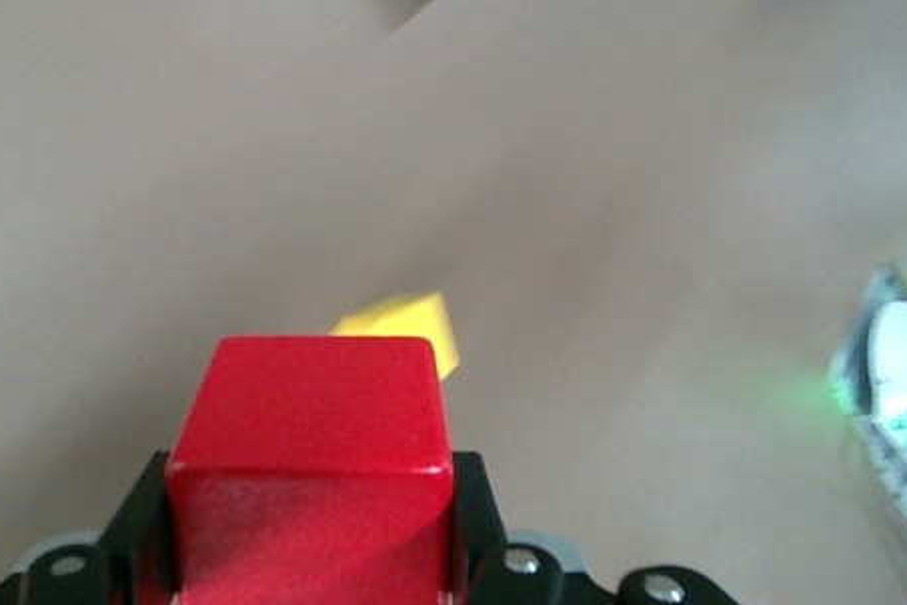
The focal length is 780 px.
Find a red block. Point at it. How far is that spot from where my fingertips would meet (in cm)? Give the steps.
Where the fingertips would meet: pixel (313, 492), depth: about 16.4 cm
Red block: pixel (309, 481), depth: about 12.9 cm
Forward = object depth - fingertip depth = 12.9 - 16.4 = -3.5 cm
Right of the fingertips: about 0.1 cm
Down from the fingertips: about -1.5 cm
Total distance = sqrt(forward^2 + right^2 + down^2) = sqrt((-3.5)^2 + 0.1^2 + (-1.5)^2) = 3.8 cm
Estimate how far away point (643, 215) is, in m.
0.680
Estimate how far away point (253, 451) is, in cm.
13.4
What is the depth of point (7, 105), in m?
0.416
